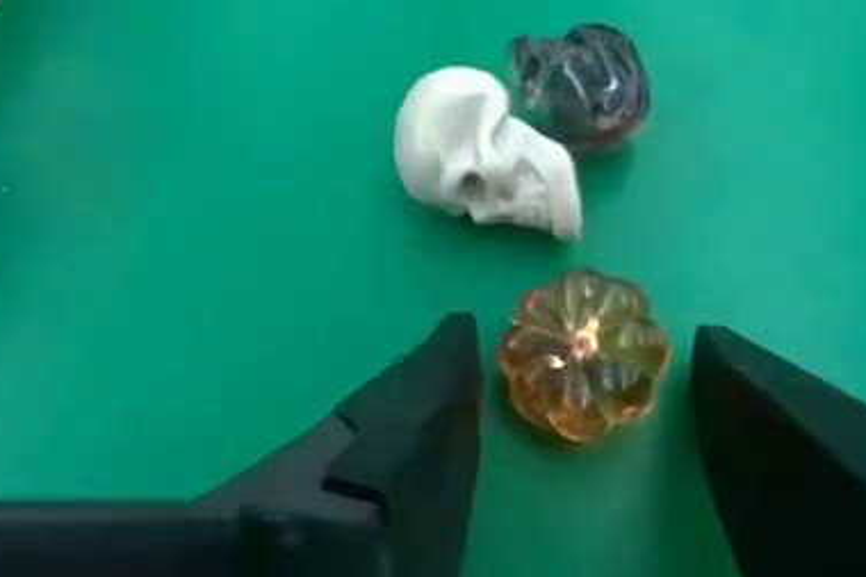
With x increasing rightward, is the step dx from the image centre to the pumpkin positive?
(A) no
(B) yes
B

Which border of the frame, left or right, lies furthest from the pumpkin?
(A) left
(B) right
A

If you kept only the pixel columns with index above width / 2, would the smoky grey skull @ [579, 76] still be visible?
(A) yes
(B) no
A

